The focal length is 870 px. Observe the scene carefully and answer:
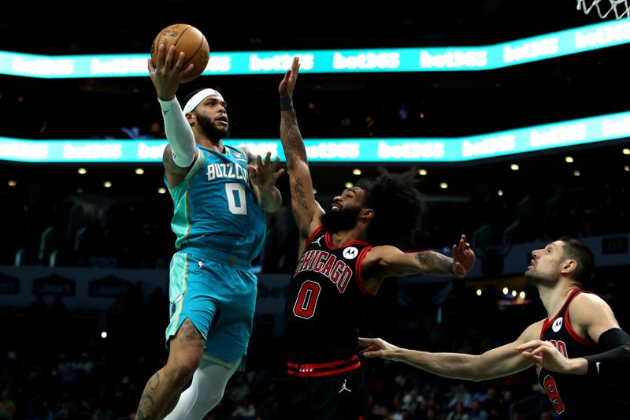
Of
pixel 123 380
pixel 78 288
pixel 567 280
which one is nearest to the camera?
pixel 567 280

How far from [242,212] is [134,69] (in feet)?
60.1

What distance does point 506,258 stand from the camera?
69.6 ft

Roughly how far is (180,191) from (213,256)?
0.54m

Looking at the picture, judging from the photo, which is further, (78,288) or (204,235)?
(78,288)

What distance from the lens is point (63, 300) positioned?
23.5 meters

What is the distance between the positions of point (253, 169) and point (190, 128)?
0.59 meters

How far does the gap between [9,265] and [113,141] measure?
4.45 meters

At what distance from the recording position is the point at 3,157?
2375 centimetres

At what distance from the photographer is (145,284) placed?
23297mm

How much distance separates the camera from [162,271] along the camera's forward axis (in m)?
23.2

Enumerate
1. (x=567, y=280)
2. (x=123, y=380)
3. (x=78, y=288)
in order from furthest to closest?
1. (x=78, y=288)
2. (x=123, y=380)
3. (x=567, y=280)

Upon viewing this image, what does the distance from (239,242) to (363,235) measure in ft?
2.98

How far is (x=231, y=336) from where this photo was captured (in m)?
6.14

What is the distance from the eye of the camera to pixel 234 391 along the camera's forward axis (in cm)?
1891

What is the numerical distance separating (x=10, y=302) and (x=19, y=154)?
13.2ft

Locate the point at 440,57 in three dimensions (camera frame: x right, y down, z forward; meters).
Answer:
(3.23, -3.91, 22.31)

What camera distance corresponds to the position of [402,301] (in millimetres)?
22984

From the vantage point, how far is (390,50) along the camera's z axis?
2261 centimetres

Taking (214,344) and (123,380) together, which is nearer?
(214,344)

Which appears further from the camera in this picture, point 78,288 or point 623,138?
point 78,288

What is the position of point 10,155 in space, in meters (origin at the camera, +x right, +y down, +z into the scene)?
(-8.35, -1.49, 23.77)

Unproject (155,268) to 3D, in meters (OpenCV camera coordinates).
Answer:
(-4.30, 1.57, 23.38)
